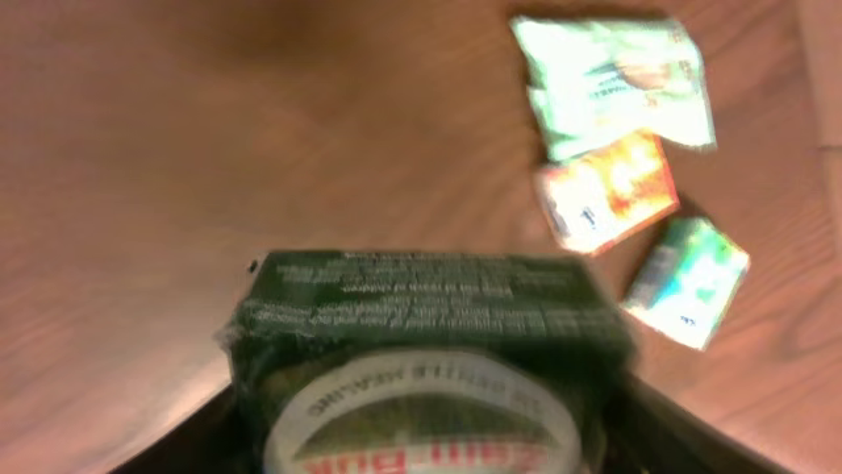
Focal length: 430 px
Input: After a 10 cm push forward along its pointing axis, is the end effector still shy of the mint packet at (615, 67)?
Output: Yes
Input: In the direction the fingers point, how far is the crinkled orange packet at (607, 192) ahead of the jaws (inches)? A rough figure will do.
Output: The crinkled orange packet at (607, 192): 7 in.
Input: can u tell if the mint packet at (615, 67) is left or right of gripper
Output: For the mint packet at (615, 67), it's right.
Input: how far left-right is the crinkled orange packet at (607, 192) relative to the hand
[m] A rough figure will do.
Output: Probably 0.11 m right.
